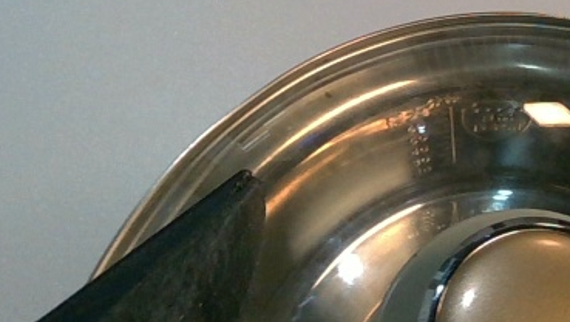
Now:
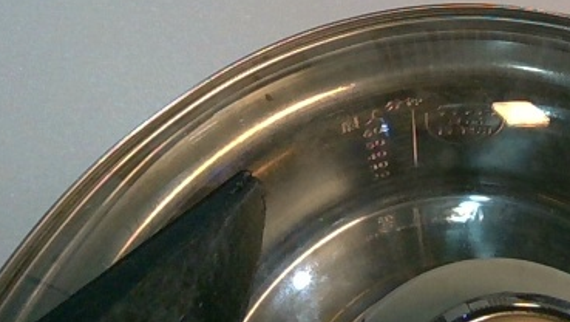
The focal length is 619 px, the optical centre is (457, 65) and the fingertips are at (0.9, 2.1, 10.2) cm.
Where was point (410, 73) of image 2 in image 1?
[446, 75]
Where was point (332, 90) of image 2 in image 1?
[372, 93]
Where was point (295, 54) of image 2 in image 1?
[337, 63]
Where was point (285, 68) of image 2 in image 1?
[327, 76]
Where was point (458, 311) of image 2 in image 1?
[485, 233]
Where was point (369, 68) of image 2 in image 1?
[406, 73]
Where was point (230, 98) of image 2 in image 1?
[278, 107]
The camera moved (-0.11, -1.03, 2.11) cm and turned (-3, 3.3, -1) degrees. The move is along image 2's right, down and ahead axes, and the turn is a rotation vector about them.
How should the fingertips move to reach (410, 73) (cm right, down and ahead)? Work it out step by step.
In image 1: (446, 75)
Lens distortion: small
With the camera's turn undone = (446, 75) rotated by (3, -3.3, 1) degrees = (410, 42)
Parallax in y = 42 - 73 = -31 px
Pixels from centre = 42 - 65 = -23 px
Depth = (focal length · move down - pixels from centre · move ahead) / parallax = (619 · (-1.03) - (-23) · 2.11) / (-31) = (-637.57 - (-48.53)) / (-31) = -589.04 / (-31) = 19.0 cm
Right of the camera = (x - centre x) · depth / focal length = (410 - 457) · 19.0 / 619 = -1.4 cm
Down from the camera = (y - centre y) · depth / focal length = (73 - 65) · 19.0 / 619 = 0.2 cm
From the fingertips = (right, down, depth) - fingertips = (-1.4, 0.2, 19.0) - (0.9, 2.1, 10.2) = (-2.3, -1.9, 8.8) cm
Between the fingers? no
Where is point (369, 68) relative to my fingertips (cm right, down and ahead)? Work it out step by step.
In image 1: (406, 73)
Lens distortion: small
With the camera's turn undone = (406, 73) rotated by (3, -3.3, 1) degrees = (370, 39)
Parallax in y = 39 - 68 = -29 px
Pixels from centre = 39 - 65 = -26 px
Depth = (focal length · move down - pixels from centre · move ahead) / parallax = (619 · (-1.03) - (-26) · 2.11) / (-29) = (-637.57 - (-54.86)) / (-29) = -582.71 / (-29) = 20.1 cm
Right of the camera = (x - centre x) · depth / focal length = (369 - 457) · 20.1 / 619 = -2.9 cm
Down from the camera = (y - centre y) · depth / focal length = (68 - 65) · 20.1 / 619 = 0.1 cm
From the fingertips = (right, down, depth) - fingertips = (-2.9, 0.1, 20.1) - (0.9, 2.1, 10.2) = (-3.8, -2.0, 9.9) cm
Between the fingers? no
